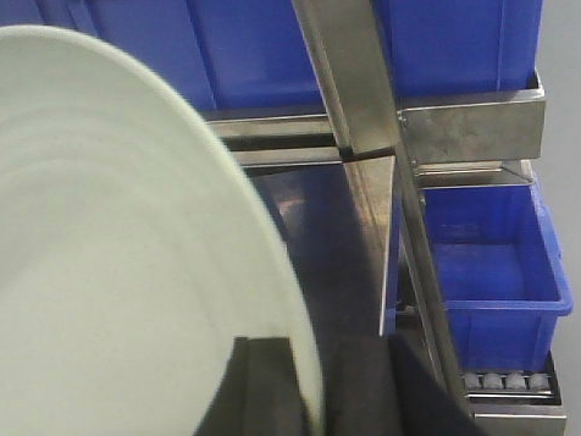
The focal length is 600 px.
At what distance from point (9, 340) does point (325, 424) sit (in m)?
0.123

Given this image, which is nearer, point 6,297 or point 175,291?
point 175,291

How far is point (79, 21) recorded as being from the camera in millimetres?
628

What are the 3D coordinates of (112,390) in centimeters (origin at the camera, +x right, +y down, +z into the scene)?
(-4.8, 4.7, 16.7)

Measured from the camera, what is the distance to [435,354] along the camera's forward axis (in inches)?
29.85

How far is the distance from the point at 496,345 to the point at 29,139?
979 mm

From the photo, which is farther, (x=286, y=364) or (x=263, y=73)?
(x=263, y=73)

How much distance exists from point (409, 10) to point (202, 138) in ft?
1.594

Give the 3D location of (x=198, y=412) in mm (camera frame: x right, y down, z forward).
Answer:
(-23, 49, 154)

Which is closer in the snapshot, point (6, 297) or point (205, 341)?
point (205, 341)

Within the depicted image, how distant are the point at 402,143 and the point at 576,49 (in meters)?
1.886

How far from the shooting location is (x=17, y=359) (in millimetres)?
179

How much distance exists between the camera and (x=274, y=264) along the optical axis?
0.125m

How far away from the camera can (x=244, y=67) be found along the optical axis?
625mm

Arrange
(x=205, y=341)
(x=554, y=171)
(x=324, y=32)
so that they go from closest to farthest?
(x=205, y=341), (x=324, y=32), (x=554, y=171)

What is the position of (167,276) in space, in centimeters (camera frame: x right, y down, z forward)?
(-3.1, 1.5, 15.7)

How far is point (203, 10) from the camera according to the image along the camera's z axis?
0.594 metres

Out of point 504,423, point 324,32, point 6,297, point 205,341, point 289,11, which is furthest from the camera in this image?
point 504,423

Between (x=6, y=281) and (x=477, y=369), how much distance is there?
101.4 cm

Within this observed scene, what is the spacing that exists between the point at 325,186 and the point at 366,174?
0.040 metres

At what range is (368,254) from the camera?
46.5cm

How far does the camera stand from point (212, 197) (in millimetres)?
136

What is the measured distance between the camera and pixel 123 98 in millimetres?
145
